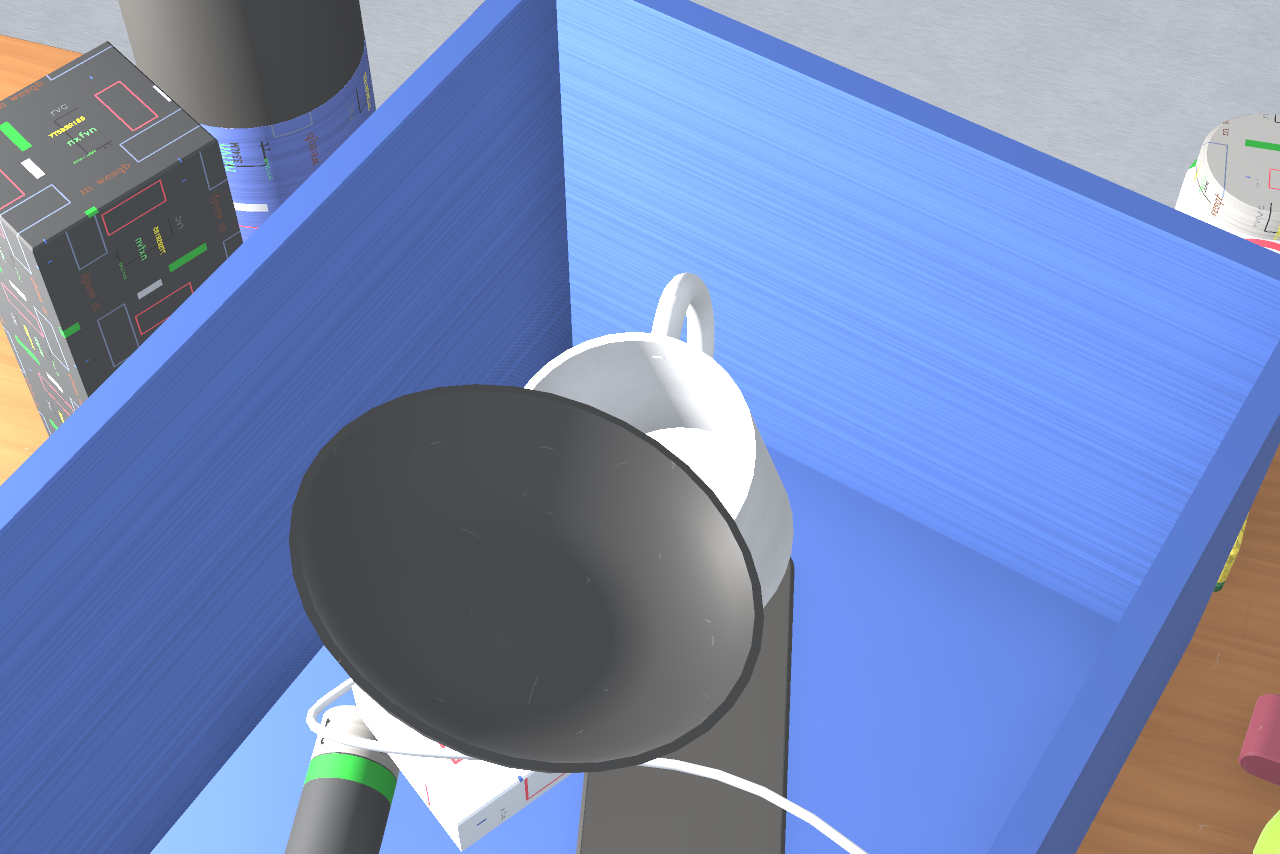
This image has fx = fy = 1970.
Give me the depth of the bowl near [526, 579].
61 cm
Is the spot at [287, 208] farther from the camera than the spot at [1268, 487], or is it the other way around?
The spot at [1268, 487]
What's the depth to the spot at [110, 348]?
71 cm
